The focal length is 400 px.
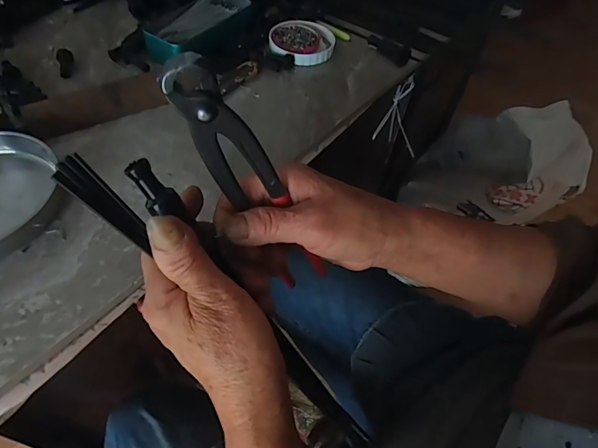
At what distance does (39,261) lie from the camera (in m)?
0.339

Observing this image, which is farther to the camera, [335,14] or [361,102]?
[335,14]

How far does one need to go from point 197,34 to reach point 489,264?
436mm

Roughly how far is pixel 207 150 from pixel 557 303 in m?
0.247

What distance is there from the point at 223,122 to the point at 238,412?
0.498 ft

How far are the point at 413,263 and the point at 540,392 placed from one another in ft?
0.350

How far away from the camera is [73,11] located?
1.968 feet

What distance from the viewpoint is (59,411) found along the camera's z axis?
1.644 feet

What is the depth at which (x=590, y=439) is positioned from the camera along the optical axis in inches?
7.63

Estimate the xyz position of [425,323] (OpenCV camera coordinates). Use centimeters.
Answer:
(15.7, 12.5, 50.4)

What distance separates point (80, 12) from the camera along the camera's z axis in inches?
23.61

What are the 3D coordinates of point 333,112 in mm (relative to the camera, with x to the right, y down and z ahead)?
(41, -136, 490)

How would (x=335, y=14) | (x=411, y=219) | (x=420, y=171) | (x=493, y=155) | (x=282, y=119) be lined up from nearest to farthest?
1. (x=411, y=219)
2. (x=282, y=119)
3. (x=335, y=14)
4. (x=493, y=155)
5. (x=420, y=171)

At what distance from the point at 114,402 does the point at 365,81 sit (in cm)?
53.4

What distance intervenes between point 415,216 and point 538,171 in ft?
2.254

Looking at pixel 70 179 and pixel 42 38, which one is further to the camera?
pixel 42 38

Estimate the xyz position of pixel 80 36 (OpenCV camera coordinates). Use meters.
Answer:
(-0.303, -0.261, 0.561)

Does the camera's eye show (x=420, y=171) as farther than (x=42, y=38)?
Yes

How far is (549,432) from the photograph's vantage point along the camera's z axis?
8.62 inches

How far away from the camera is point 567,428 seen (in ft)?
0.684

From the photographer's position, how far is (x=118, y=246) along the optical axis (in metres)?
0.349

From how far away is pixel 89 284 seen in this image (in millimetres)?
328

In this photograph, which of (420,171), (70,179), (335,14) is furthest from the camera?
(420,171)
